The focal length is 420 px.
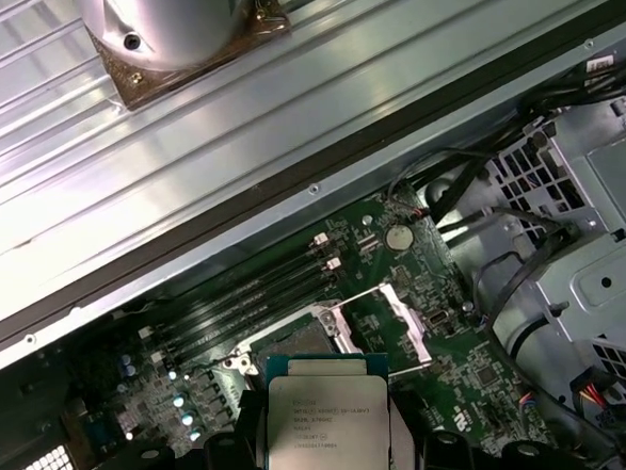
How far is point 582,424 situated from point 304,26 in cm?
39.2

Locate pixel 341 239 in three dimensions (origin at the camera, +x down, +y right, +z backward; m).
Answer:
(0.003, 0.022, -0.329)

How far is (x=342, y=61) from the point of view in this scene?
1.208 ft

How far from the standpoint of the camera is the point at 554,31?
0.191 meters

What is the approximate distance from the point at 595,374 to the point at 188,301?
0.290 m

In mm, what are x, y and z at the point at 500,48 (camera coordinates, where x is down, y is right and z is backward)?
(-160, 161, -365)

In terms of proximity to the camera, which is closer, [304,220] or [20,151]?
[304,220]

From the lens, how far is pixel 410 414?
0.421 feet

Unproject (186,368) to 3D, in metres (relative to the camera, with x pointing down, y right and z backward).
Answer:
(0.102, -0.097, -0.318)

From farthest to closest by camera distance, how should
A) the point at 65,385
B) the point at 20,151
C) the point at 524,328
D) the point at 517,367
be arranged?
the point at 20,151, the point at 524,328, the point at 517,367, the point at 65,385

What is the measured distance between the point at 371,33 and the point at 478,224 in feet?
0.619

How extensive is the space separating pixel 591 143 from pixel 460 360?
0.567 feet

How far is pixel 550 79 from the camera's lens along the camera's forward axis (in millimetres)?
196

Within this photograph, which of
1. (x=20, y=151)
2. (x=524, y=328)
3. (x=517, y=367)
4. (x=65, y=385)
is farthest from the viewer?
(x=20, y=151)

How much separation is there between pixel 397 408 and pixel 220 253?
9.6 cm

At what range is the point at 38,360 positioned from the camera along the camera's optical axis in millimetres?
251

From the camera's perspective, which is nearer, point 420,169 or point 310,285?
point 310,285

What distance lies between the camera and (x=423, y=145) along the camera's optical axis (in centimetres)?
18.8

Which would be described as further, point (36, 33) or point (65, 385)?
point (36, 33)

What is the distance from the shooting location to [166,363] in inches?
12.13

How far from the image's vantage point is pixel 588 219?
258 mm

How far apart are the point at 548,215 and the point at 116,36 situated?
0.353 metres

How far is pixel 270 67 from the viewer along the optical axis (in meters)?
0.369
